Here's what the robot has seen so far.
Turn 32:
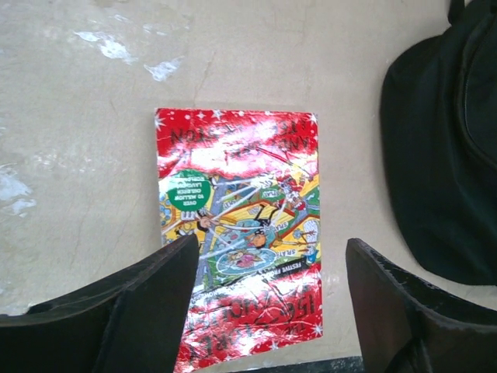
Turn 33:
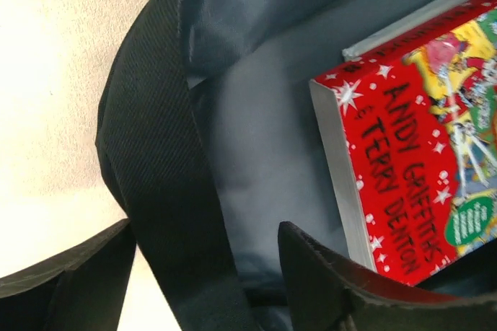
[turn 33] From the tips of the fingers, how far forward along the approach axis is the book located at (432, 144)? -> 33 millimetres
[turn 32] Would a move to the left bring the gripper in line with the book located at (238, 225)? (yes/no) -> Yes
